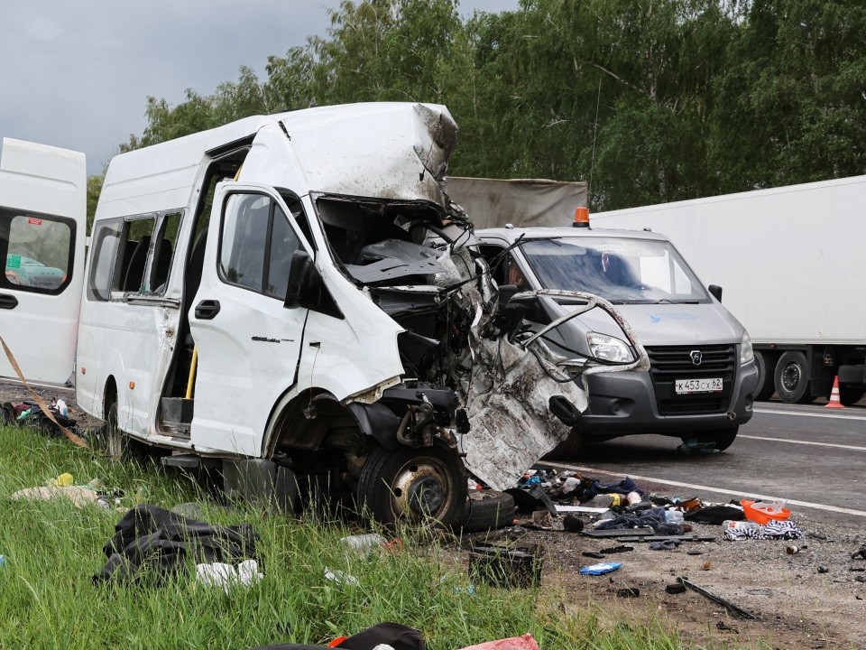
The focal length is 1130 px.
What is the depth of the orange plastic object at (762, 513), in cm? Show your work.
Opposite edges: (743, 511), (790, 516)
Actual span ≈ 29.4 cm
Apparent span = √((790 - 743)² + (516 - 511)²) = 47 px
Depth = focal length × actual span / apparent span = 1130 × 29.4 / 47 = 706.9 cm
